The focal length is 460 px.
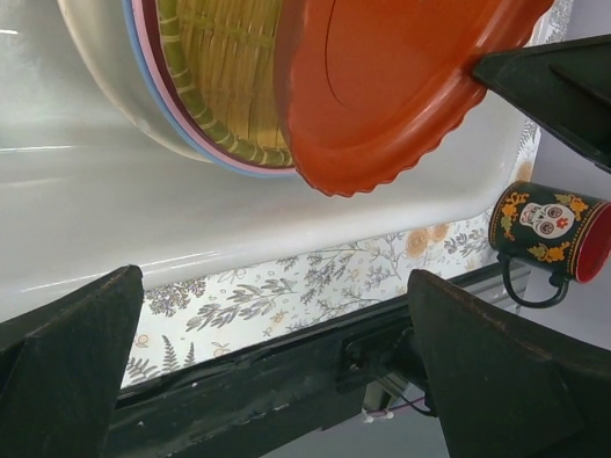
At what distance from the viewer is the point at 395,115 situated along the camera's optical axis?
9.19 inches

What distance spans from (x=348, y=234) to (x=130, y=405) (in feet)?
0.76

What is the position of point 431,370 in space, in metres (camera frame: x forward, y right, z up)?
(0.129, 0.035, -0.039)

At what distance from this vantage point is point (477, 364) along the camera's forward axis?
0.10 m

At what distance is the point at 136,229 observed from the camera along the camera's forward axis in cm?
20.3

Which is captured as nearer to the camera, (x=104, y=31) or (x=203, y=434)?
(x=104, y=31)

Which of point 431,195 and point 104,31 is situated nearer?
point 104,31

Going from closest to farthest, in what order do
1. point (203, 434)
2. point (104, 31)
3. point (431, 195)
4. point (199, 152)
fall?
point (104, 31) < point (199, 152) < point (431, 195) < point (203, 434)

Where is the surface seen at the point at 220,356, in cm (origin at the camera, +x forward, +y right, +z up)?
(39.3, -7.4, -11.1)

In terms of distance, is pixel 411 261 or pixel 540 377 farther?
pixel 411 261

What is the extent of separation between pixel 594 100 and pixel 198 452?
40.0 centimetres

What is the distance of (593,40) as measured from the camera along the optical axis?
22.4 centimetres

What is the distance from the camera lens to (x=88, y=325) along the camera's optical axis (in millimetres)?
106

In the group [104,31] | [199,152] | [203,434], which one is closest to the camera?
[104,31]

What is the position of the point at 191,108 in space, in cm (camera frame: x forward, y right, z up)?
(20.7, -5.3, 5.6)

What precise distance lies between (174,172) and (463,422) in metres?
0.23

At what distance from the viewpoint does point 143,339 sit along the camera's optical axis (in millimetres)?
336

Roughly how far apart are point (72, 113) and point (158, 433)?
26.6 centimetres

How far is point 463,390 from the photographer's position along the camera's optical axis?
0.11 m

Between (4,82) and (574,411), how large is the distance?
0.910ft

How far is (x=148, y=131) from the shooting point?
0.22 metres

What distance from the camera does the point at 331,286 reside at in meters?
0.45

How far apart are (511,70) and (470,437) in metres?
0.20
